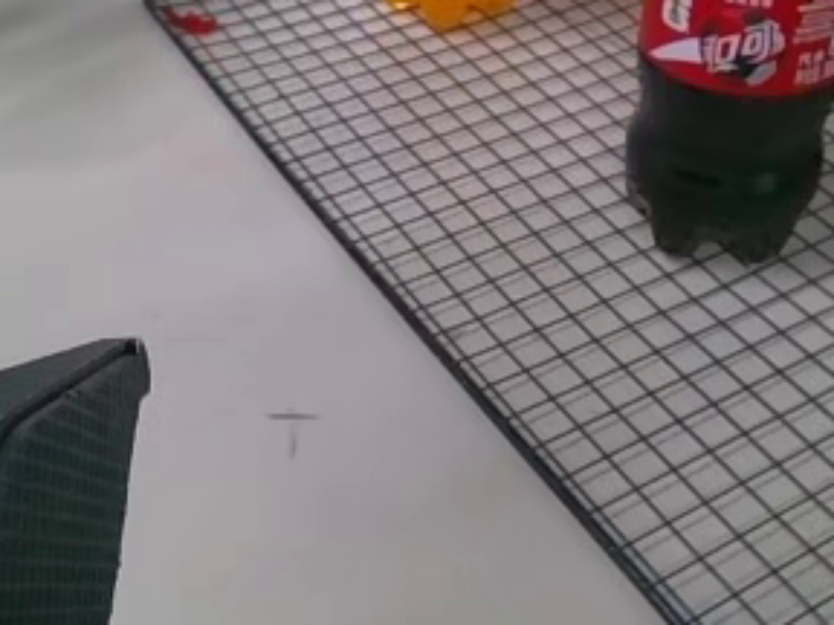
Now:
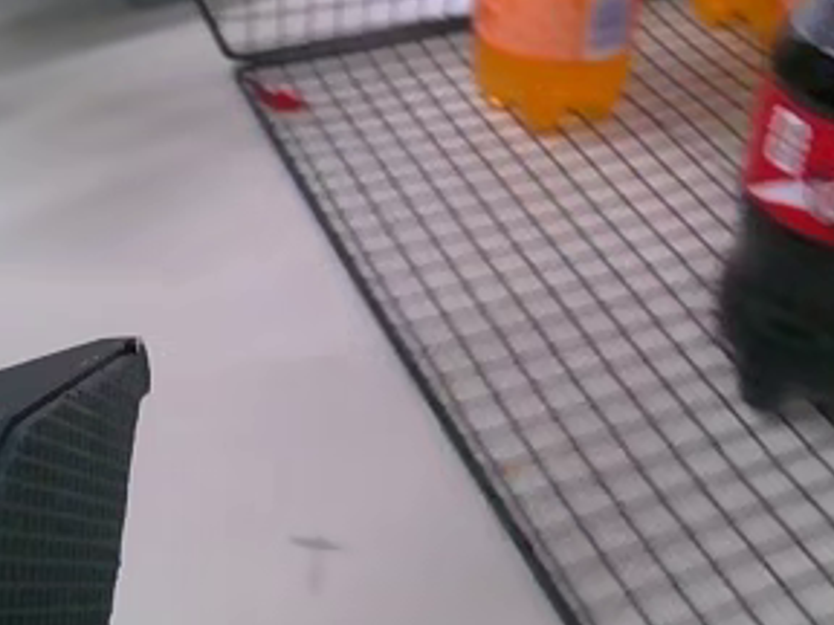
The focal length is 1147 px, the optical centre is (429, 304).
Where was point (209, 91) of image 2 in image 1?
[122, 20]
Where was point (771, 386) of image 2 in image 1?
[684, 231]
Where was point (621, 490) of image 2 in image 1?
[560, 339]
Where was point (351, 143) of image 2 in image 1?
[268, 58]
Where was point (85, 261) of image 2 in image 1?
[30, 191]
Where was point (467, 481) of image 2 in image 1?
[421, 347]
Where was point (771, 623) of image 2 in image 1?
[705, 435]
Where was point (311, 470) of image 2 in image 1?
[276, 353]
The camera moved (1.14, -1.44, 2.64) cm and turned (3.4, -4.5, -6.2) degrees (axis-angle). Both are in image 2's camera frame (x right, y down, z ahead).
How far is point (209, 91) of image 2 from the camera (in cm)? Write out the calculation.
Match in image 1: (122, 20)
Lens distortion: small
Without the rotation = (122, 20) rotated by (-3.4, 4.5, 6.2) degrees = (248, 70)
Shift in x = 248 - 209 = 39 px
Pixels from centre = 248 - 429 = -181 px
Depth = (focal length · move right - pixels from centre · move ahead) / shift = (1147 · 1.14 - (-181) · 2.64) / 39 = (1307.58 - (-477.84)) / 39 = 1785.42 / 39 = 45.8 cm
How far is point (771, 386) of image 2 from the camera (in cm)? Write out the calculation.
Match in image 1: (684, 231)
Lens distortion: small
Without the rotation = (684, 231) rotated by (-3.4, 4.5, 6.2) degrees = (783, 332)
Shift in y = 332 - 386 = -54 px
Pixels from centre = 332 - 304 = 28 px
Depth = (focal length · move down - pixels from centre · move ahead) / shift = (1147 · (-1.44) - 28 · 2.64) / (-54) = (-1651.68 - 73.92) / (-54) = -1725.6 / (-54) = 32.0 cm
